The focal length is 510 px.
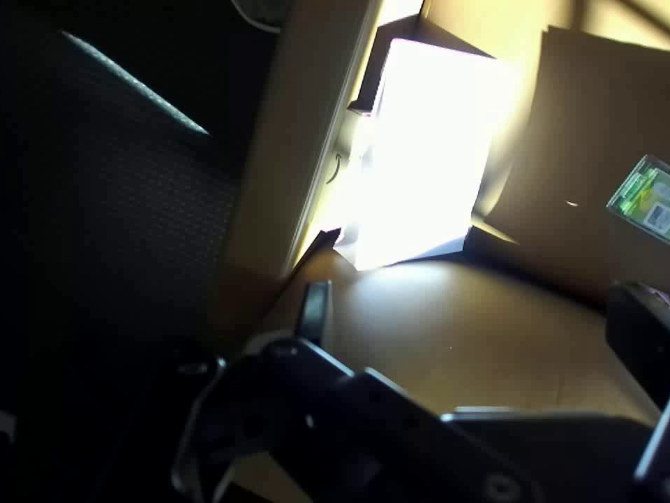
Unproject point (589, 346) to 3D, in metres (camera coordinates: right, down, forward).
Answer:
(0.381, 0.142, 0.738)

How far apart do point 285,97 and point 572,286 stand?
0.573m

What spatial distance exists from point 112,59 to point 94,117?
6.33 inches

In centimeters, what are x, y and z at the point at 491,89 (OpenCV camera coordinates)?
(22.9, -23.7, 73.1)

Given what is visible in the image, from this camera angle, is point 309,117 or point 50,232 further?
point 50,232

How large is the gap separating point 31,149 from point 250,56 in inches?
27.60

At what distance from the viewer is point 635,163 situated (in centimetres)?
73.3

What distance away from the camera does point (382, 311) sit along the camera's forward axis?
26.76 inches

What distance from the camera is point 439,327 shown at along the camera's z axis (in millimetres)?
684

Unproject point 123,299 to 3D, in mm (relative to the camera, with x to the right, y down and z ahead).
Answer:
(-611, 139, 1544)

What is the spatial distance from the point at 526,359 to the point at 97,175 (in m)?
1.237

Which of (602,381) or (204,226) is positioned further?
(204,226)

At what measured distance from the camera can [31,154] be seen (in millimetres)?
1487

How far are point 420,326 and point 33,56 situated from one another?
4.236ft

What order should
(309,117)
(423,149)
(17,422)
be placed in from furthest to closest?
(17,422) > (423,149) > (309,117)

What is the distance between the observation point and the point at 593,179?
2.487 ft

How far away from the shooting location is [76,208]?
4.919ft

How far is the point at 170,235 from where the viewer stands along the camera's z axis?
144.1cm

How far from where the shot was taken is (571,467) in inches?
3.22

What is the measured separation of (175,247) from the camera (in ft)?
4.749

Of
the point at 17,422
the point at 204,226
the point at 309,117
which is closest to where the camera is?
the point at 309,117

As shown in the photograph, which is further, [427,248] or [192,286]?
[192,286]

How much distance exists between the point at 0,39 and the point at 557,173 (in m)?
1.426
